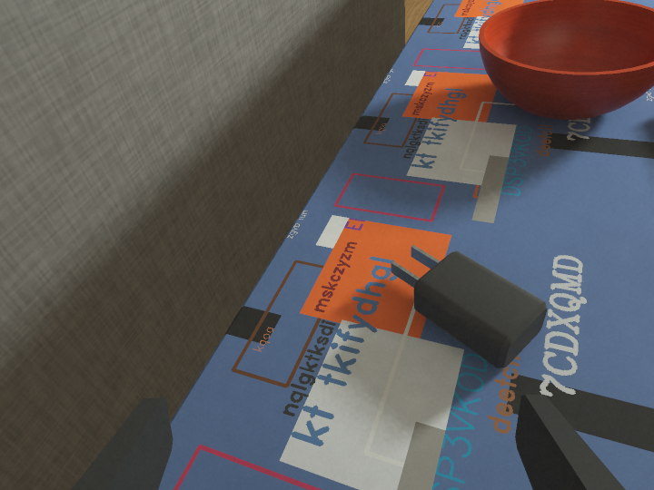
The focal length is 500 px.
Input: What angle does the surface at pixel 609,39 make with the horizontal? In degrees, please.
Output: 60
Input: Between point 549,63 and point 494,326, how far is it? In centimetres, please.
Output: 23
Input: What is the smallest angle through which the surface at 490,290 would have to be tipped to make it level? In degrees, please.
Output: 0
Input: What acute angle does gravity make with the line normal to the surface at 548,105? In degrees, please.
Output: 58
